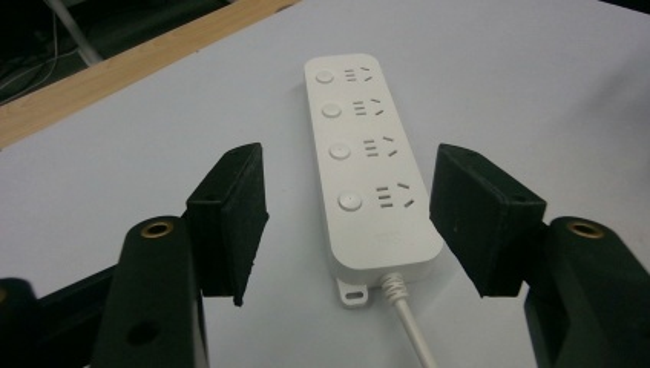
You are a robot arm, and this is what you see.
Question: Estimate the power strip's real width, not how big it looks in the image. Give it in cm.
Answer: approx. 6.8 centimeters

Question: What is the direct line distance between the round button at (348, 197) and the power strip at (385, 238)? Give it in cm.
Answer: approx. 3.6 centimeters

